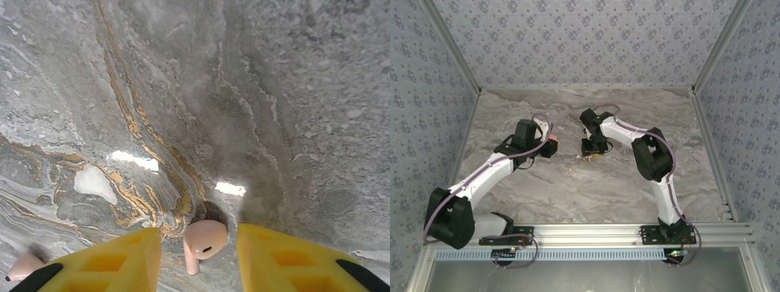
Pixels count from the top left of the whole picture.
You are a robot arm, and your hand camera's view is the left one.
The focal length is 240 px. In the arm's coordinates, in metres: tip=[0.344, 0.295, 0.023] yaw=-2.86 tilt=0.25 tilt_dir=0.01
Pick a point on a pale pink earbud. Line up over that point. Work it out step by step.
Pale pink earbud: at (205, 238)
Going straight down, the gripper lands at: (198, 236)
Offset right in the image ≈ 0.002 m
Offset up in the image ≈ 0.000 m
Image right, in the arm's axes = (cos(yaw), sin(yaw)) = (cos(-2.86), sin(-2.86)) = (-0.961, -0.278)
Image up, in the arm's axes = (-sin(yaw), cos(yaw)) = (0.278, -0.961)
Move = offset right * image right + offset up * image up = 0.002 * (-0.961, -0.278) + 0.000 * (0.278, -0.961) = (-0.002, -0.001) m
New position = tip + move = (0.344, 0.295) + (-0.002, -0.001) = (0.342, 0.294) m
Length of the move = sqrt((-0.002)^2 + (-0.001)^2) = 0.002 m
Lined up before moving (within 0.02 m)? 0.002 < 0.02, so yes
